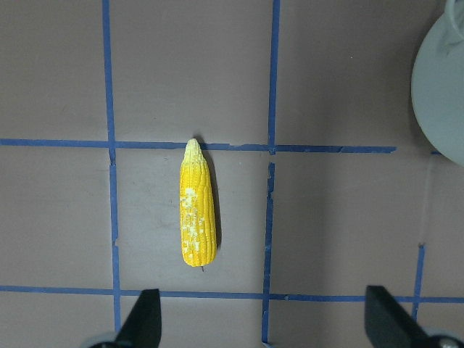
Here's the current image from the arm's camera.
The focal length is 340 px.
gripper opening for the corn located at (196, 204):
4.6 cm.
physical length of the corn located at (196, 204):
18.2 cm.
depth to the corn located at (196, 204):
47.1 cm.
